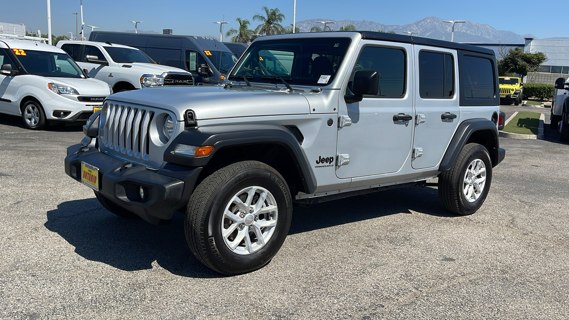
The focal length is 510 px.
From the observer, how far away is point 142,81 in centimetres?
1306

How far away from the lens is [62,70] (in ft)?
38.1

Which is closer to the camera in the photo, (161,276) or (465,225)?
(161,276)

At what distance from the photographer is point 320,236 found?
4836mm

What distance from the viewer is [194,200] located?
3545 millimetres

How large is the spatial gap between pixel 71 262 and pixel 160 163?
110cm

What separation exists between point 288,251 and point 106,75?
10.9 metres

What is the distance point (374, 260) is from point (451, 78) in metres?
2.32

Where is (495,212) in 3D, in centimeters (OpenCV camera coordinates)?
(250, 63, 598)

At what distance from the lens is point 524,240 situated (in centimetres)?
499

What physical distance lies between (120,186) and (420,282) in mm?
2357

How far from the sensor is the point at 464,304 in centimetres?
352

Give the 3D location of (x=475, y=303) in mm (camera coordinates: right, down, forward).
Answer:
(1343, 1008, 3557)

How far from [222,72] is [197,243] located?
14.4 m

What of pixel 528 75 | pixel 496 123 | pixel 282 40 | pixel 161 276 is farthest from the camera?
pixel 528 75

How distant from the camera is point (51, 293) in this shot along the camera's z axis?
134 inches

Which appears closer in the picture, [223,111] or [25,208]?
[223,111]

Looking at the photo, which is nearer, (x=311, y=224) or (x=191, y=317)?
(x=191, y=317)

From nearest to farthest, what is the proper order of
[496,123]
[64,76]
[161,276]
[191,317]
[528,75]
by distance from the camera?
[191,317]
[161,276]
[496,123]
[64,76]
[528,75]

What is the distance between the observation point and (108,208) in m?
4.90

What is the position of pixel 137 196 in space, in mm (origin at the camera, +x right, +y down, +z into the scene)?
(-1055, 264, 3623)

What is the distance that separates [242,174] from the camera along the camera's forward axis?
3662 mm

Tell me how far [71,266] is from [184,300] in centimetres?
107
